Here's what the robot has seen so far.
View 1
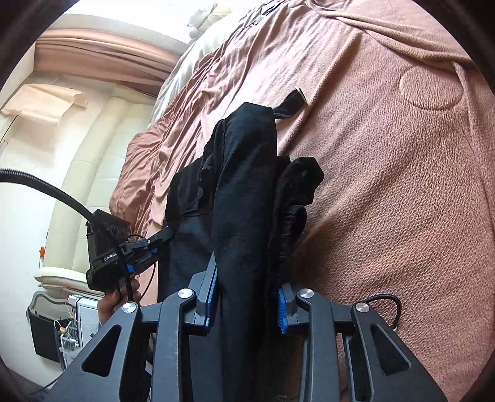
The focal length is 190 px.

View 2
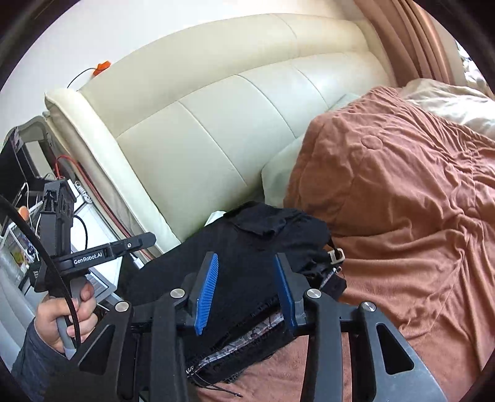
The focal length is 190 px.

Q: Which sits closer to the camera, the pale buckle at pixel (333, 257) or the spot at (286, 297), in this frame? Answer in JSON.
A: {"value": "spot at (286, 297)"}
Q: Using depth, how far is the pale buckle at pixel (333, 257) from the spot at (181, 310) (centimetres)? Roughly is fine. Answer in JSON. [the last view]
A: {"value_cm": 19}
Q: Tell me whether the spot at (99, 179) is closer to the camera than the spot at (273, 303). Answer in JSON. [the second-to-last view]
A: {"value": false}
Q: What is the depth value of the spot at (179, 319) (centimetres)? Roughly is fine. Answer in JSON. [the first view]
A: {"value_cm": 6}
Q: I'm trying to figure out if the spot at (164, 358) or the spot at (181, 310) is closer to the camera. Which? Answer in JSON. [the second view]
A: {"value": "spot at (164, 358)"}
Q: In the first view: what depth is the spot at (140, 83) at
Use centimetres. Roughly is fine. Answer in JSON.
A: {"value_cm": 109}
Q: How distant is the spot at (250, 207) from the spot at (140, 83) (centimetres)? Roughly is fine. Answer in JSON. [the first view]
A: {"value_cm": 160}
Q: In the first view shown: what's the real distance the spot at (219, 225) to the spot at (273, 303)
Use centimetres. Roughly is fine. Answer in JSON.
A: {"value_cm": 5}
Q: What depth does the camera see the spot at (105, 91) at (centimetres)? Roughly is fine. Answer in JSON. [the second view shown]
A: {"value_cm": 33}
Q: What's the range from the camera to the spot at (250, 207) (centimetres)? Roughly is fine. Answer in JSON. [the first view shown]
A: {"value_cm": 9}
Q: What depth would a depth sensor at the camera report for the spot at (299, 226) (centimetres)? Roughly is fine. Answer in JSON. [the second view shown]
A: {"value_cm": 24}
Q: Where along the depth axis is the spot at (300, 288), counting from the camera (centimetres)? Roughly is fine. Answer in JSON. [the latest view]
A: {"value_cm": 8}
